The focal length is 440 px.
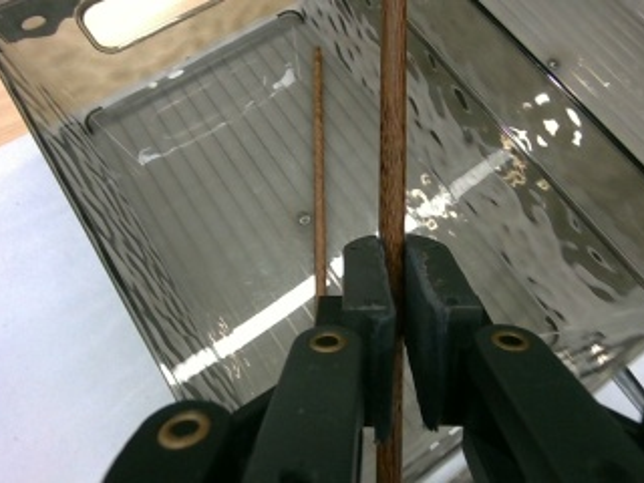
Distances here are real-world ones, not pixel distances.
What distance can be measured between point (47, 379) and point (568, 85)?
0.331 m

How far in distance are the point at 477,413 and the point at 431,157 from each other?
189 mm

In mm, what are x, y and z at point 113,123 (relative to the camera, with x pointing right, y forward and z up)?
(-122, 265, 69)

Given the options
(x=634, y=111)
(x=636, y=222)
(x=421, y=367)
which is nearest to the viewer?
(x=421, y=367)

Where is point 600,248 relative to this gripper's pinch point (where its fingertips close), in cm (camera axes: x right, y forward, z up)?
(8.4, 4.1, 0.4)

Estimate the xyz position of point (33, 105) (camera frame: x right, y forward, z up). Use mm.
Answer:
(-124, 196, 59)

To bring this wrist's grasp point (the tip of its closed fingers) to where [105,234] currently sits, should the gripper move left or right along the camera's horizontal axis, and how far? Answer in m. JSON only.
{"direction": "left", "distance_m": 0.103}

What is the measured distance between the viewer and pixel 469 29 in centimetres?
19.2

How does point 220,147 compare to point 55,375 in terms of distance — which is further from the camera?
point 220,147

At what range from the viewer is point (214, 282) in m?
0.230

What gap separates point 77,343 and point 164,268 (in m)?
0.055

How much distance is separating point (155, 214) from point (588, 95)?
264 millimetres

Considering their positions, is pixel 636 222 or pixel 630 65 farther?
pixel 630 65

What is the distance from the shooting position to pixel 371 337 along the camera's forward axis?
0.241 feet

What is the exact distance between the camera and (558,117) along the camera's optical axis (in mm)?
176

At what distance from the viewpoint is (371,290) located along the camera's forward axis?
80 millimetres

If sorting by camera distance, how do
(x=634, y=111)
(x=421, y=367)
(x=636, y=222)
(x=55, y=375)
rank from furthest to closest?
(x=634, y=111) → (x=55, y=375) → (x=636, y=222) → (x=421, y=367)

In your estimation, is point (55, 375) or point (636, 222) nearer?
point (636, 222)

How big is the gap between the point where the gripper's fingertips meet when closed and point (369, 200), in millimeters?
131

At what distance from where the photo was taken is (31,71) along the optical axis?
228 millimetres

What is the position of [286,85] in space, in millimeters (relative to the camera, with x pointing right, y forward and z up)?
(-21, 266, 95)

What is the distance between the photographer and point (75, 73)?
248 mm

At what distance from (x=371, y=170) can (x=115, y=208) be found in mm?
132

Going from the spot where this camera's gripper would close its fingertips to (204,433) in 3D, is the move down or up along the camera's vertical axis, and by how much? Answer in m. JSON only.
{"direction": "down", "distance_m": 0.018}

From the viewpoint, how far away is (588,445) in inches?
1.85

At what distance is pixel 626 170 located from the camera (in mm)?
161

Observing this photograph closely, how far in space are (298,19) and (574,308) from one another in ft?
0.767
